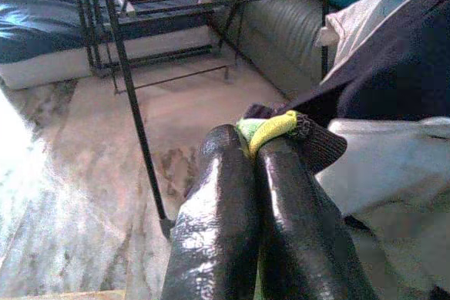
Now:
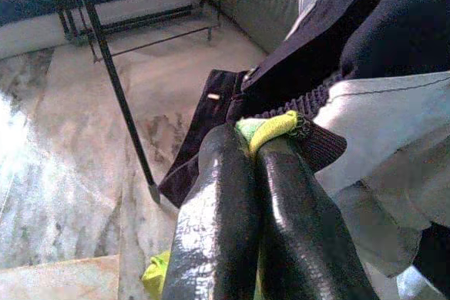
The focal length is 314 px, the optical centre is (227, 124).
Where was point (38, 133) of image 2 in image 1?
[55, 159]
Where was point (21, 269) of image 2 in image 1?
[25, 299]
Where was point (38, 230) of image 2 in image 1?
[46, 258]
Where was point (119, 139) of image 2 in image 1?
[133, 171]
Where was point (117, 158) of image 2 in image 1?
[130, 189]
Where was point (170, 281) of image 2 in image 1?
on the gripper
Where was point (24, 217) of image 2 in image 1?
[34, 244]
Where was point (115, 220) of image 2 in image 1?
[124, 254]
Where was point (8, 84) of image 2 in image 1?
[32, 111]
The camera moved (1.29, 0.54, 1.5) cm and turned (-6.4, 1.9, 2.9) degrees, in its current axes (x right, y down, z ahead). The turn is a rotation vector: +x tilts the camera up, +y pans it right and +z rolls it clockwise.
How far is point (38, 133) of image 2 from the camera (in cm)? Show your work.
Same point in image 1: (55, 159)
Lens distortion: small
Without the rotation = (55, 159) rotated by (6.4, -1.9, -2.9) degrees = (44, 133)
Disparity in x = 44 − 38 = 6 px, too small to triangulate
Depth by eye ≈ 93.6 cm
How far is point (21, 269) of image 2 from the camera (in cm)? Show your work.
Same point in image 1: (25, 299)
Lens distortion: small
Without the rotation = (25, 299) rotated by (6.4, -1.9, -2.9) degrees = (30, 268)
Disparity in x = 30 − 21 = 9 px, too small to triangulate
Depth by eye ≈ 69.7 cm
